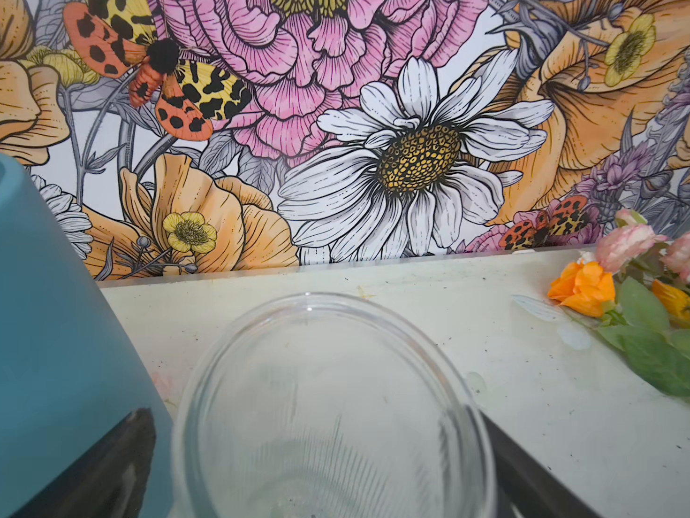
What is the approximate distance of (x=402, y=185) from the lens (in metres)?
0.408

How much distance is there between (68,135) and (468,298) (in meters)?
0.458

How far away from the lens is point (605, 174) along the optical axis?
19.95 inches

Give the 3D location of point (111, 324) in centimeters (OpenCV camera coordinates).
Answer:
(-10.7, 2.8, 13.4)

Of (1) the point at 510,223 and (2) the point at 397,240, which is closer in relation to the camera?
(2) the point at 397,240

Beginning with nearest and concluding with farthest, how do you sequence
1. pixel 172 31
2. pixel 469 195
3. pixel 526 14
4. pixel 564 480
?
1. pixel 172 31
2. pixel 564 480
3. pixel 526 14
4. pixel 469 195

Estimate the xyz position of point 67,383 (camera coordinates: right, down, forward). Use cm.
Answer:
(-10.3, 4.3, 10.6)

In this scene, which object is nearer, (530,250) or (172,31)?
(172,31)

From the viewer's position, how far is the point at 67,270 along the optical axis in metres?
0.105

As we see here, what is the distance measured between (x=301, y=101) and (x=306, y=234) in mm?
152

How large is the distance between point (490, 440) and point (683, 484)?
32.6 centimetres

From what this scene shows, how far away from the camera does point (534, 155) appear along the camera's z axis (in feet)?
1.456

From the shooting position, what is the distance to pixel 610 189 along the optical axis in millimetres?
530

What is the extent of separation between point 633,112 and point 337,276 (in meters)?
0.431

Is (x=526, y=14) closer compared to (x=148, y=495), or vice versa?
(x=148, y=495)

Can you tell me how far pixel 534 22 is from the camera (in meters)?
0.341

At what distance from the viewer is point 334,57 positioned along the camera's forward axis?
29.8cm

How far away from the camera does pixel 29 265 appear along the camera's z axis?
0.088 m

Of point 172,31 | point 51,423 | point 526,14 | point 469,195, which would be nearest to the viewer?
point 51,423

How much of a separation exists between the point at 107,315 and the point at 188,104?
221 millimetres

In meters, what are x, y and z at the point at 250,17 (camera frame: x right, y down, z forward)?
(-0.081, -0.194, 0.257)

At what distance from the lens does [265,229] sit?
382mm

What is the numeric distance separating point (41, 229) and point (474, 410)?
14.5cm
